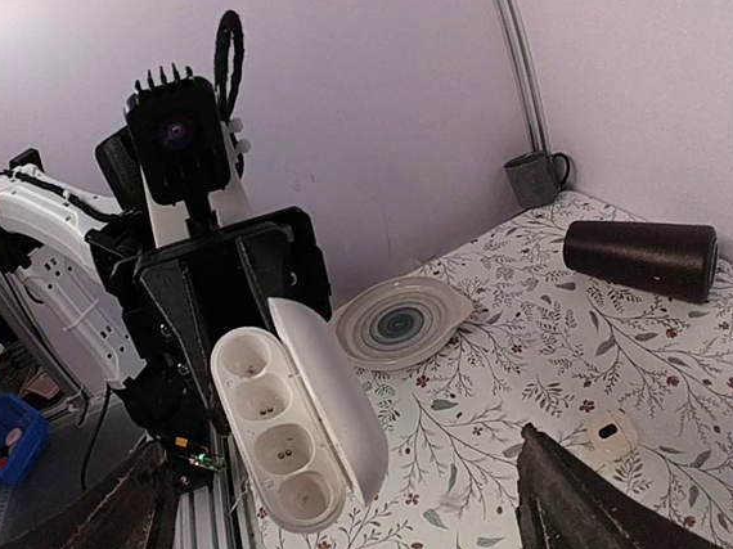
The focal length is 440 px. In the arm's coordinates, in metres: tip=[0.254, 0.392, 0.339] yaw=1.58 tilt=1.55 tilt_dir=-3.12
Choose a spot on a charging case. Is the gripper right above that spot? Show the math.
Charging case: at (306, 431)
Spot straight below the gripper: (348, 471)
Offset right in the image ≈ -0.011 m
Offset up in the image ≈ 0.014 m
Image right, in the arm's axes = (cos(yaw), sin(yaw)) = (cos(1.58), sin(1.58)) = (-0.009, 1.000)
Image up, in the arm's axes = (-sin(yaw), cos(yaw)) = (-1.000, -0.009)
Move = offset right × image right + offset up × image up = -0.011 × (-0.009, 1.000) + 0.014 × (-1.000, -0.009) = (-0.014, -0.011) m
Target = tip + move = (0.254, 0.392) + (-0.014, -0.011) = (0.240, 0.381) m
Length of the move = √((-0.014)² + (-0.011)²) = 0.018 m
Lined up (within 0.02 m)? 0.018 < 0.02, so yes
